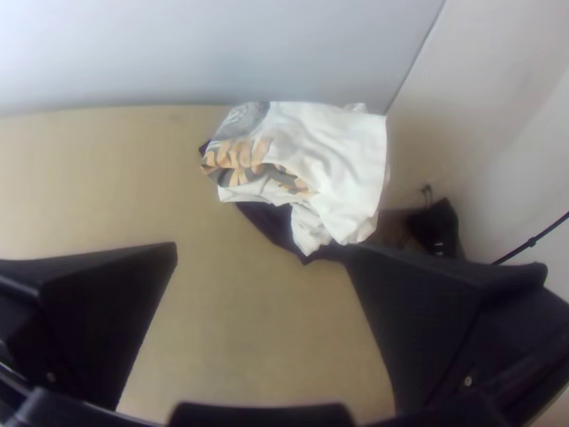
- What is the distance between the camera and the white printed t-shirt at pixel 333,151? Tell me briefly.
- Maybe 0.344 meters.
- Please tell me the depth of the dark cloth at pixel 274,225 as seen from the camera. Tell me briefly.
- Somewhere near 0.417 meters.
- For this image, is the surface at 197,322 less than 0.6 meters away from the camera?
- yes
- When you look at this photo, can you tell me which of the two, the surface at 287,234 or the surface at 399,295, is positioned farther away from the camera that took it? Answer in a sentence.
- The surface at 287,234 is the more distant one.
- Is the surface at 326,263 nearer the camera than the surface at 385,209, or is it the reverse? Answer in a sentence.
- The surface at 326,263 is closer.
- What's the straight distance from the surface at 197,322 over to the surface at 385,209? Tell me briefly.
- Close to 1.299 meters.
